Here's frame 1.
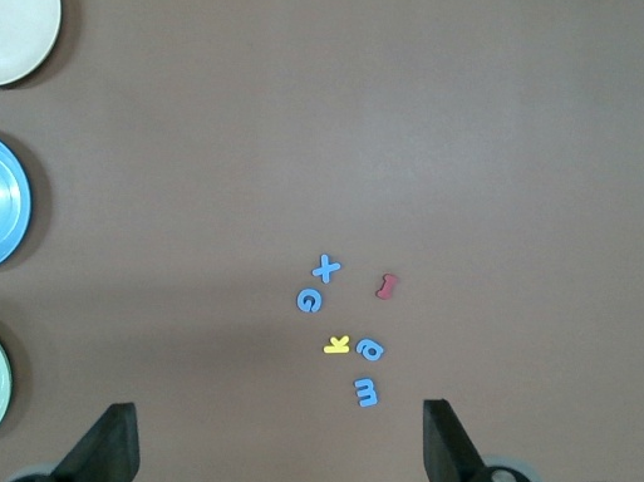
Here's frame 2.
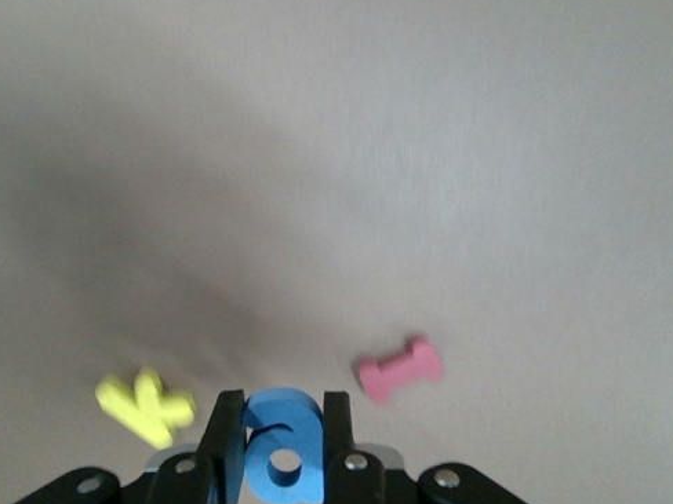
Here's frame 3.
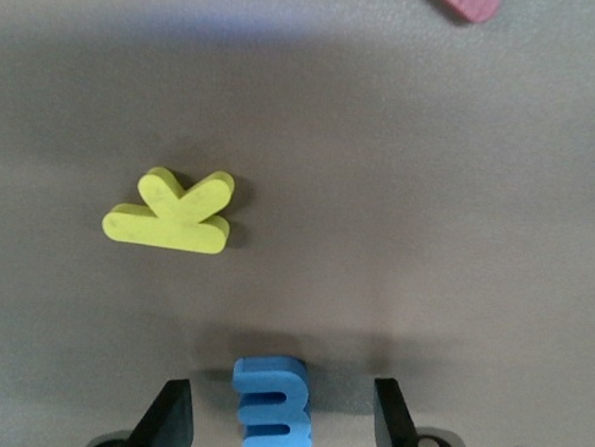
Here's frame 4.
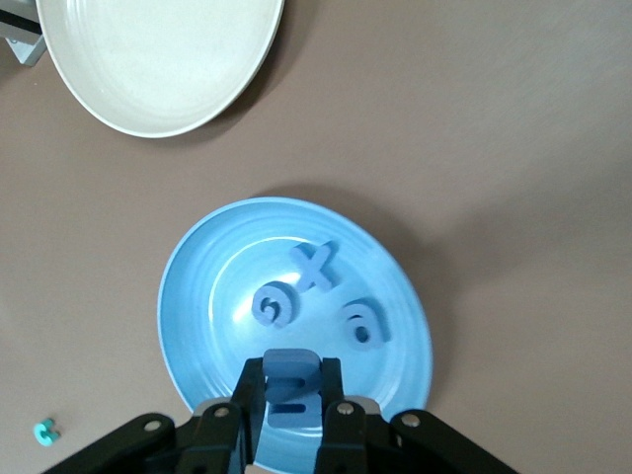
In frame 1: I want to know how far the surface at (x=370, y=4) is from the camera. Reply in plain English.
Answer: Its depth is about 24.1 in.
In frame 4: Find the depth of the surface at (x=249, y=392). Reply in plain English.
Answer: Around 5.1 in.
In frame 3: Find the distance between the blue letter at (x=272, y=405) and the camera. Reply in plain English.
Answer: About 6.0 in from the camera.
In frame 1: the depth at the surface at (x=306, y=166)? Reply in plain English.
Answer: Maybe 24.9 in.
